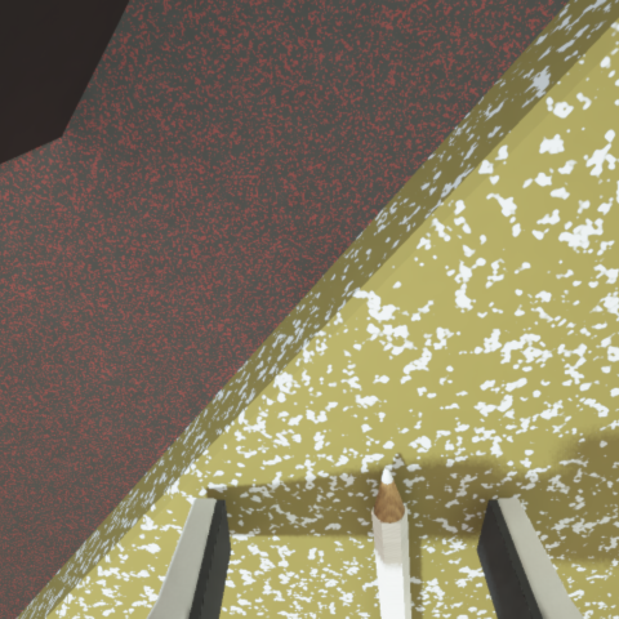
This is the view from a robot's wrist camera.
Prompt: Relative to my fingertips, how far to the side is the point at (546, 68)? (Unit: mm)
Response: I'd say 31 millimeters right.

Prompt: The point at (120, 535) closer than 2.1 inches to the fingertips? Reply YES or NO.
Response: NO.

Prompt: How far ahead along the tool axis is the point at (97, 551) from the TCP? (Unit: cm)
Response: The point at (97, 551) is 1.7 centimeters ahead.

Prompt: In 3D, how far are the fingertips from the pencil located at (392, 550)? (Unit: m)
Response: I estimate 0.011 meters.

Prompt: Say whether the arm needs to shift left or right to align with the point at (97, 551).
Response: For the point at (97, 551), it's left.

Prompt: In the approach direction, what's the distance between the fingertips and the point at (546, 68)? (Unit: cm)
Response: I'd say 0.7 centimeters.

